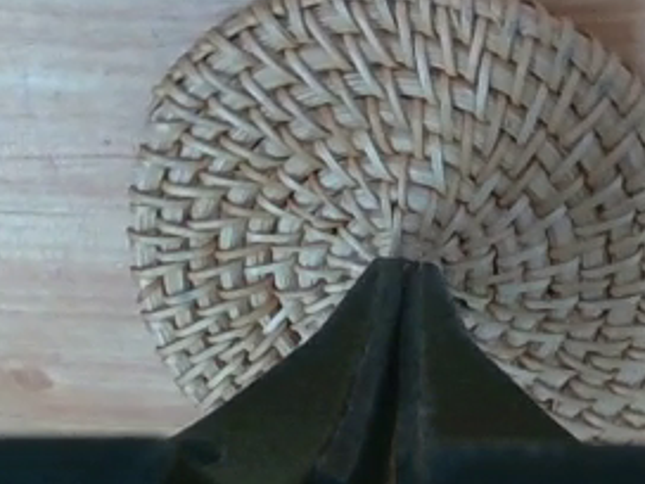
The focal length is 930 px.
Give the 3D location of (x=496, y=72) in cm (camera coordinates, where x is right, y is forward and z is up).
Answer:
(2.6, 13.5, 2.5)

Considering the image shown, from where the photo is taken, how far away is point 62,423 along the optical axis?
0.195 m

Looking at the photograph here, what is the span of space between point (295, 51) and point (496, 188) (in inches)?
1.49

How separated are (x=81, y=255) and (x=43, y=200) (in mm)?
12

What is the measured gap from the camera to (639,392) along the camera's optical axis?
15.3 cm

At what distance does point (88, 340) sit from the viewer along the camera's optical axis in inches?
7.23

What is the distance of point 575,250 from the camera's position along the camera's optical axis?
14.3 cm

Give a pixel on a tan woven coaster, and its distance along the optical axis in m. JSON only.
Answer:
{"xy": [522, 148], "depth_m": 0.139}

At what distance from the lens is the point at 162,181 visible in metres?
0.158

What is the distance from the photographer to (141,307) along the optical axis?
0.169 metres

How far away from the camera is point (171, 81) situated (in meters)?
0.152

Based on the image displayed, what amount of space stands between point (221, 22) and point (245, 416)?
0.079 m

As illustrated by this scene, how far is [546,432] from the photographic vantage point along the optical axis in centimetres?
8.1

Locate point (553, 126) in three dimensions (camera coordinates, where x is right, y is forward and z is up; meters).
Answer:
(0.035, 0.137, 0.017)

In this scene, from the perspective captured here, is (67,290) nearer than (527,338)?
No

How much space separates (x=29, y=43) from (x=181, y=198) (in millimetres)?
36

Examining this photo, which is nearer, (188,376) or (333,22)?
(333,22)
